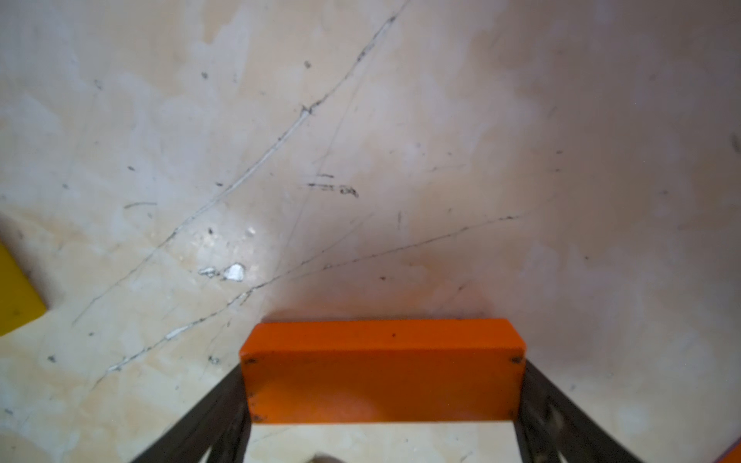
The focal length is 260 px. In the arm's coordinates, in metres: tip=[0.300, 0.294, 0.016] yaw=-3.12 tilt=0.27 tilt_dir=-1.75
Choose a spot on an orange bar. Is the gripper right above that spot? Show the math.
Orange bar: pixel (384, 370)
Going straight down, the gripper lands at: (372, 377)
Gap right in the image: about 0.003 m
Gap up in the image: about 0.011 m
Image right, in the arm's axes = (cos(yaw), sin(yaw)) = (cos(-3.12), sin(-3.12)) = (-1.000, -0.022)
Image up, in the arm's axes = (-sin(yaw), cos(yaw)) = (0.022, -1.000)
Move = gap right * image right + gap up * image up = 0.003 * (-1.000, -0.022) + 0.011 * (0.022, -1.000) = (-0.003, -0.011) m
New position = tip + move = (0.300, 0.294) + (-0.003, -0.011) = (0.297, 0.283) m
Length of the move = sqrt((-0.003)^2 + (-0.011)^2) = 0.011 m
Lined up (within 0.02 m)? 0.011 < 0.02, so yes
